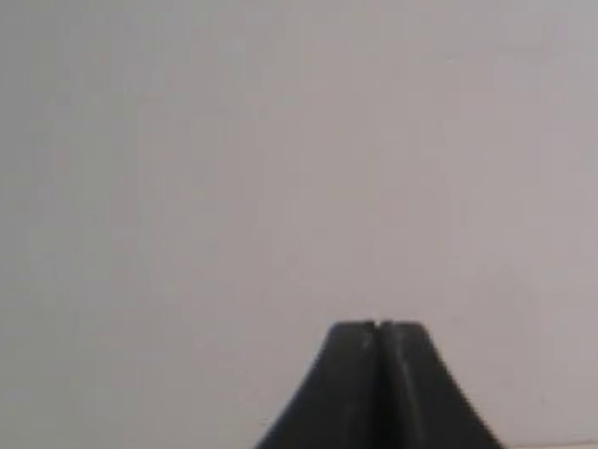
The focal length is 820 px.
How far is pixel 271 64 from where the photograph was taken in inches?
25.63

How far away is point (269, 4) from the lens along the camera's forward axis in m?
0.637

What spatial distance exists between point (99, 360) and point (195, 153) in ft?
0.625

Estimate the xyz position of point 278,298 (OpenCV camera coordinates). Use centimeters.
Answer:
(-1.7, 6.1, 70.3)

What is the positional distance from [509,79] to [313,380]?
60.2cm

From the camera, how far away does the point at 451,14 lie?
0.642m

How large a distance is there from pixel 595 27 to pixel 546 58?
4.7cm

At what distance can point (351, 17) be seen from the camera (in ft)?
2.104

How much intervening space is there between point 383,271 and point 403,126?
12.4 centimetres

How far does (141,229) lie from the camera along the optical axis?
684 millimetres

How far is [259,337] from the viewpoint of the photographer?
71.2 cm

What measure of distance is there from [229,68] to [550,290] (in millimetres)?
333

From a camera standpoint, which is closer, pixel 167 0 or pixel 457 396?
pixel 457 396

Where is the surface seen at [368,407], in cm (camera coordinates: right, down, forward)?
(0.8, 2.0, 9.4)

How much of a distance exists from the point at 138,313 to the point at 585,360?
390 mm

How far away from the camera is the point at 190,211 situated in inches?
26.83

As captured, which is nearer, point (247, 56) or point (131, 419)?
point (247, 56)

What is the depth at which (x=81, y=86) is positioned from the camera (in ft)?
2.142

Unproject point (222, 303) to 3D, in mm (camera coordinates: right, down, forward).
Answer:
(-63, 65, 702)

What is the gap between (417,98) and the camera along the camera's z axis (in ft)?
2.168

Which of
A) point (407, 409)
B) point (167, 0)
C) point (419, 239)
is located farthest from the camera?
point (419, 239)

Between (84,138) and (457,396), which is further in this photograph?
(84,138)

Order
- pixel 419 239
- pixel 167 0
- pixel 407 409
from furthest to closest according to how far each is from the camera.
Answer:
1. pixel 419 239
2. pixel 167 0
3. pixel 407 409
